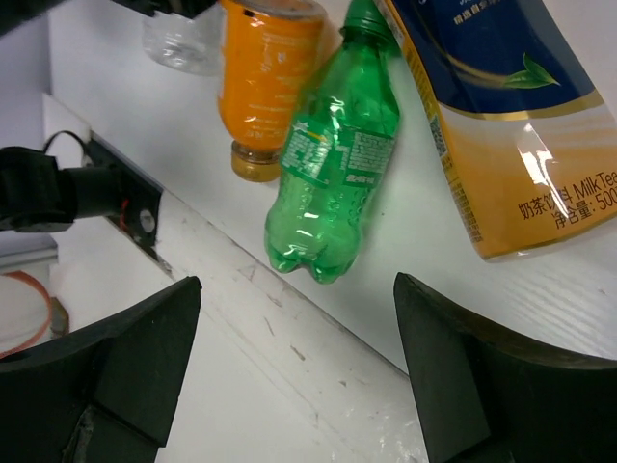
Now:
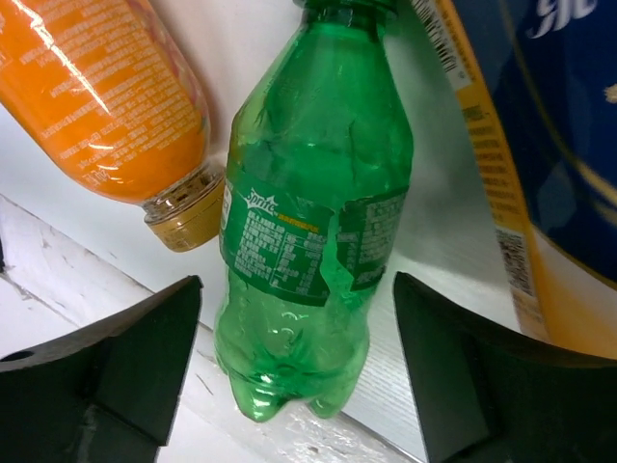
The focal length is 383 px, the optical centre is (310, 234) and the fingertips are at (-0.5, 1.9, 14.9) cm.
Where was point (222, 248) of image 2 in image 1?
[279, 162]
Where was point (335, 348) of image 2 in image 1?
[337, 227]
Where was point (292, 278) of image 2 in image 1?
[309, 167]
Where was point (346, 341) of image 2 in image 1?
[342, 225]
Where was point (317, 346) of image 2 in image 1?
[324, 222]
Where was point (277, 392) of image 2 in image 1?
[294, 257]
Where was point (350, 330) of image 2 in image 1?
[347, 216]
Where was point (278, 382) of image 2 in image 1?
[295, 250]
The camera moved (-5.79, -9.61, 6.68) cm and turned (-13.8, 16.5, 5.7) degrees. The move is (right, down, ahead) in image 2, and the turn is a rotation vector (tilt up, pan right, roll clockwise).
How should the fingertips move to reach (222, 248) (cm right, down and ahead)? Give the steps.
Match in image 1: (279, 162)
Lens distortion: small
Without the rotation = (279, 162) rotated by (13.8, -16.5, -5.7) degrees = (140, 60)
Disparity in y = 60 - 248 = -188 px
Pixels from centre = 60 - 234 = -174 px
Depth = (focal length × move down - pixels from centre × move ahead) / disparity = (383 × (-9.61) - (-174) × 6.68) / (-188) = (-3680.63 - (-1162.32)) / (-188) = -2518.31 / (-188) = 13.4 cm
Right of the camera = (x - centre x) × depth / focal length = (222 - 310) × 13.4 / 383 = -3.1 cm
Down from the camera = (y - centre y) × depth / focal length = (248 - 234) × 13.4 / 383 = 0.5 cm
From the fingertips = (right, down, depth) - fingertips = (-3.1, 0.5, 13.4) - (-0.5, 1.9, 14.9) = (-2.6, -1.4, -1.5) cm
Is that point where the fingertips would close? no
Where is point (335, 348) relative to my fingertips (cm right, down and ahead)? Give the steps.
Match in image 1: (337, 227)
Lens distortion: small
Without the rotation = (337, 227) rotated by (13.8, -16.5, -5.7) degrees = (218, 134)
Disparity in y = 134 - 348 = -214 px
Pixels from centre = 134 - 234 = -100 px
Depth = (focal length × move down - pixels from centre × move ahead) / disparity = (383 × (-9.61) - (-100) × 6.68) / (-214) = (-3680.63 - (-668)) / (-214) = -3012.63 / (-214) = 14.1 cm
Right of the camera = (x - centre x) × depth / focal length = (335 - 310) × 14.1 / 383 = 0.9 cm
Down from the camera = (y - centre y) × depth / focal length = (348 - 234) × 14.1 / 383 = 4.2 cm
From the fingertips = (right, down, depth) - fingertips = (0.9, 4.2, 14.1) - (-0.5, 1.9, 14.9) = (1.4, 2.3, -0.8) cm
Is that point where the fingertips would close? yes
